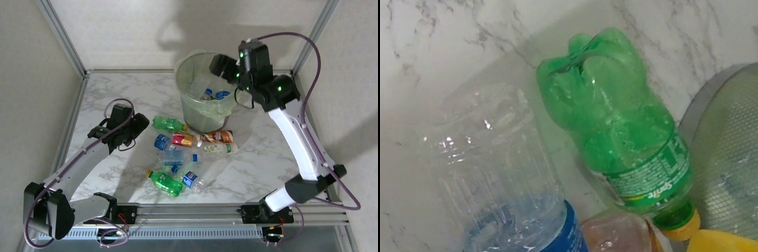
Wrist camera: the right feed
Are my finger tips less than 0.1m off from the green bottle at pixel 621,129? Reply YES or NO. NO
